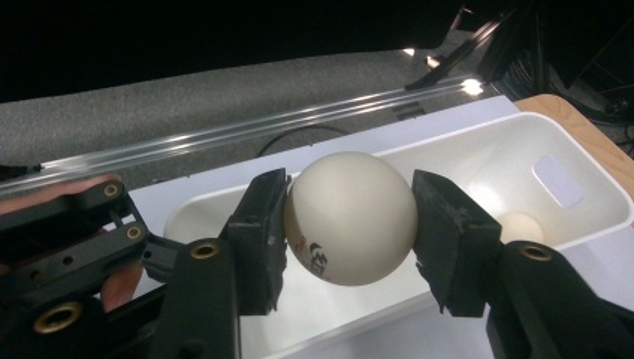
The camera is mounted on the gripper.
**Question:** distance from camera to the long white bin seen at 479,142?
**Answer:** ~10.1 inches

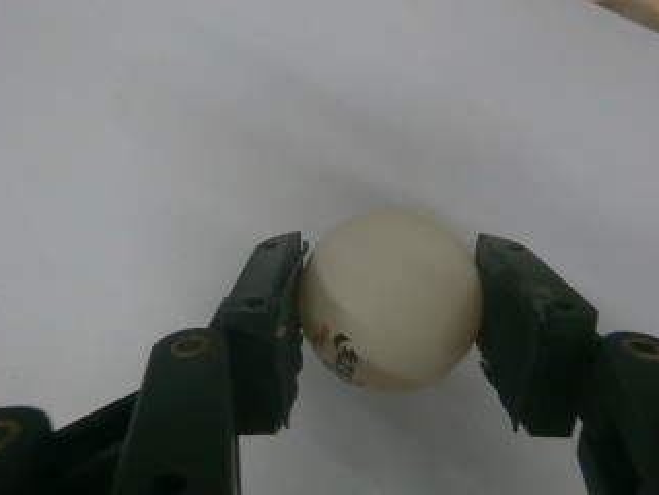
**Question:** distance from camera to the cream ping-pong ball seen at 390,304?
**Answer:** ~3.2 inches

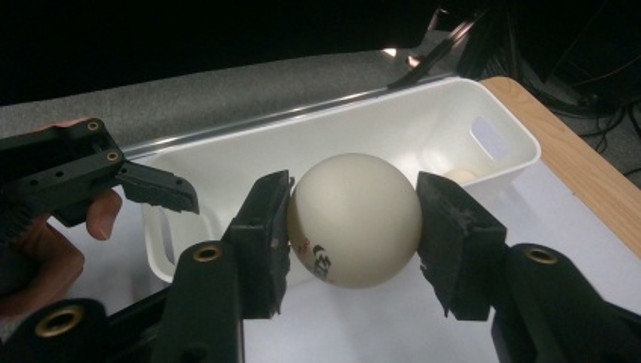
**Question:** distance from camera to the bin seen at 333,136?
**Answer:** ~11.0 inches

